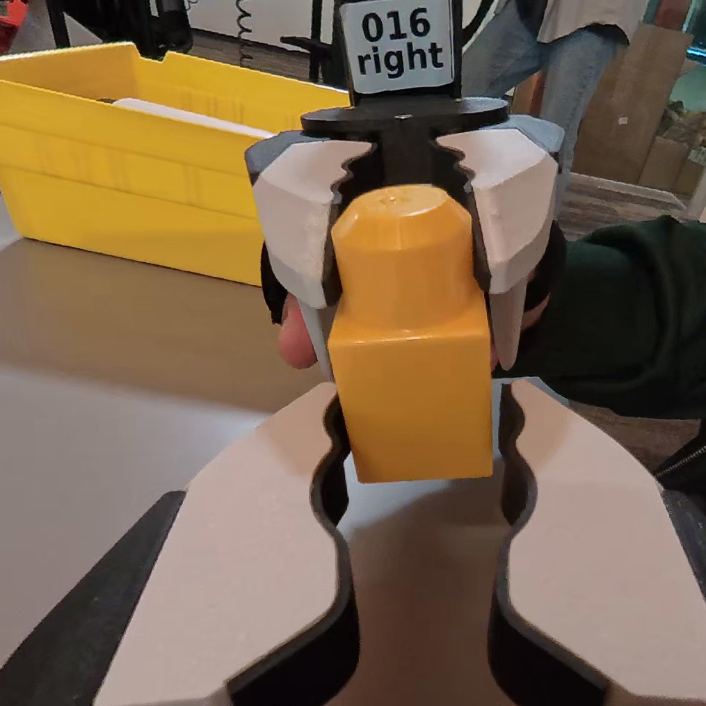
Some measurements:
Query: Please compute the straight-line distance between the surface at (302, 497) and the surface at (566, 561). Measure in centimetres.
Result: Around 4.3 cm.
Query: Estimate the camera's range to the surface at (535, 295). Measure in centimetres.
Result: Around 18.0 cm.
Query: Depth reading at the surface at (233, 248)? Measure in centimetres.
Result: Around 41.0 cm.
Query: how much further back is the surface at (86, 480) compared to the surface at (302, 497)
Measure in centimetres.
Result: Around 15.9 cm.
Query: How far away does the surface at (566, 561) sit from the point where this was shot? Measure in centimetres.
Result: Around 7.3 cm.
